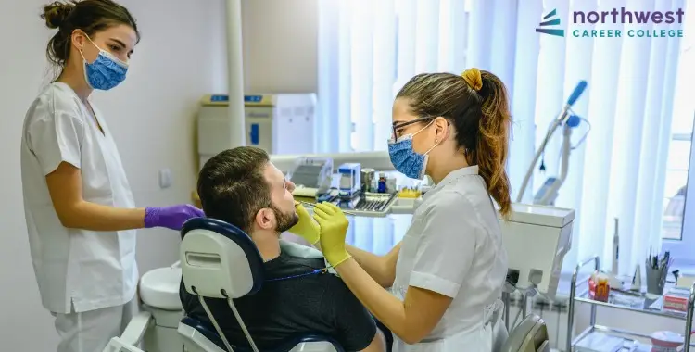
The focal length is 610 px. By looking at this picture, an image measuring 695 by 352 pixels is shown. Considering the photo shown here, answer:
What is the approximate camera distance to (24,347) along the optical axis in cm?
228

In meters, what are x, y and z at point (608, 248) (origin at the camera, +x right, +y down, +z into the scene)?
(1.20, 0.33, 2.79)

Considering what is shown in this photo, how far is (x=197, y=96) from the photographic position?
323 centimetres

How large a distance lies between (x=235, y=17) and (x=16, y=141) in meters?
0.94

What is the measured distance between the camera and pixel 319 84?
3246 millimetres

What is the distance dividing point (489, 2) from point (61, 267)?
6.94 ft

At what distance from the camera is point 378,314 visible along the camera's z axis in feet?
4.16

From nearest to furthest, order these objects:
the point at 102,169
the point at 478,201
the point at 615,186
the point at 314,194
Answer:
the point at 478,201, the point at 102,169, the point at 314,194, the point at 615,186

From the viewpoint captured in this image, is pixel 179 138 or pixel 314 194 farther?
pixel 179 138

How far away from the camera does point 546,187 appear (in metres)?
2.48

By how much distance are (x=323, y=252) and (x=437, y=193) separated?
0.28 m

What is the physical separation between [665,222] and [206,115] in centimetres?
229

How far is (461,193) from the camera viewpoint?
1265 millimetres

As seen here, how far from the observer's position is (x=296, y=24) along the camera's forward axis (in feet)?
10.8

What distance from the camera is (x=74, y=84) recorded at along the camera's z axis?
5.71 feet

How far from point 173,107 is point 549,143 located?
183cm

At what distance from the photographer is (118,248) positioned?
180 cm

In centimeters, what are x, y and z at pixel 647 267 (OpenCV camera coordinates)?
(117, 36, 236)

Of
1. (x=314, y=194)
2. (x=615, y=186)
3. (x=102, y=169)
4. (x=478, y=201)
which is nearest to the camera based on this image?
(x=478, y=201)

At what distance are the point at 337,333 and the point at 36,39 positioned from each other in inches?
65.9

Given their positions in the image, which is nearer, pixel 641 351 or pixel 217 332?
pixel 217 332

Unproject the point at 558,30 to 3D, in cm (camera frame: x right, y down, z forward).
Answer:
(94, -65, 272)

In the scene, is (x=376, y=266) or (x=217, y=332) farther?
(x=376, y=266)
